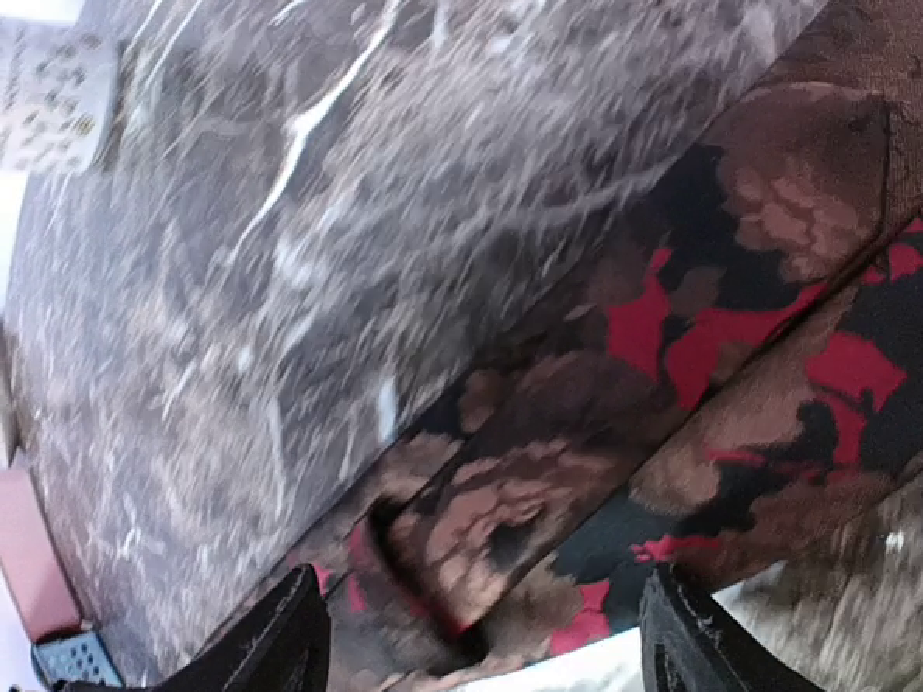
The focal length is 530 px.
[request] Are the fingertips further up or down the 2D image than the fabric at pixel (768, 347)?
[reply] down
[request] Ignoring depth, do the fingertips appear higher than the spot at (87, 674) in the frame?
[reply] yes
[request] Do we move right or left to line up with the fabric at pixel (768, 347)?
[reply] right
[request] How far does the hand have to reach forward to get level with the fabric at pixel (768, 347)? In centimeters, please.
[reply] about 0.9 centimeters
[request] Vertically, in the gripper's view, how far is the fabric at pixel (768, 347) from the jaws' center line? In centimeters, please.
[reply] up: 4.9 centimeters
